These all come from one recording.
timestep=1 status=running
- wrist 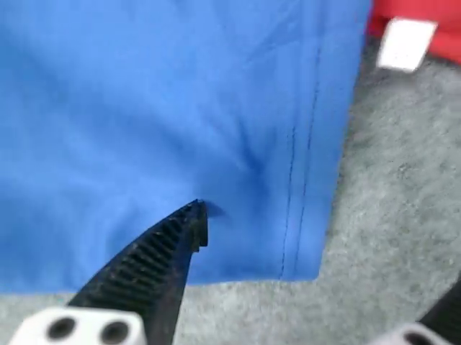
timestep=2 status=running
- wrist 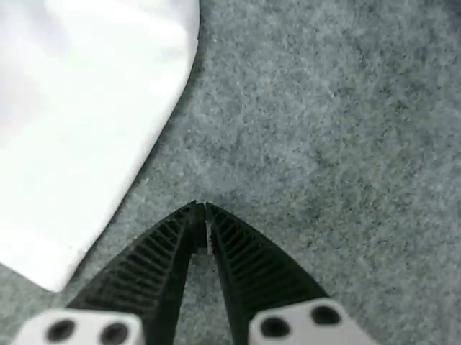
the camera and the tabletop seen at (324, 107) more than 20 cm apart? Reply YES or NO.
NO
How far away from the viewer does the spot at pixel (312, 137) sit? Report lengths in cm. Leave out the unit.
13.0
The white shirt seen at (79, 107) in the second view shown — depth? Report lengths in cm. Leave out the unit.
11.7
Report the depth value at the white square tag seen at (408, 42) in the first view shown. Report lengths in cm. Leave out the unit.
11.1
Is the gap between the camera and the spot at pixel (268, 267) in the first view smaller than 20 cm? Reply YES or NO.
YES
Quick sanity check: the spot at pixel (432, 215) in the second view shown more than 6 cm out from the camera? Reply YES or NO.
YES
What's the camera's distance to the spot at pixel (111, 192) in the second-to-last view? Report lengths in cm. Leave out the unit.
14.6
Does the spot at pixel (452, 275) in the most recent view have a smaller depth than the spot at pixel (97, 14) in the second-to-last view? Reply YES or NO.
NO
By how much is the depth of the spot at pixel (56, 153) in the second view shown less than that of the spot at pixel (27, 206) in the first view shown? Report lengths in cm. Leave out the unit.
3.2
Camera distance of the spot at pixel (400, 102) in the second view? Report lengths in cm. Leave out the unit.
13.3
